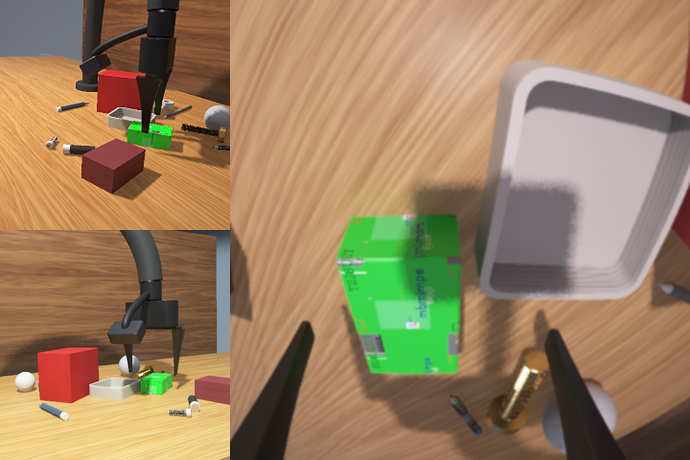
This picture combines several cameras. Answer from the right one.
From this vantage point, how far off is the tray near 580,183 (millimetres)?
around 127 mm
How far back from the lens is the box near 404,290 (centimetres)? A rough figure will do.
around 12 cm
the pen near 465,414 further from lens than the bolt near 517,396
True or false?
true
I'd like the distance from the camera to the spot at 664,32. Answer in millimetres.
around 94 mm
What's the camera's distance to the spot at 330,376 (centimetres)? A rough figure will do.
around 20 cm
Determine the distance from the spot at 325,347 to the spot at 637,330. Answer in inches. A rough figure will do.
around 8 in
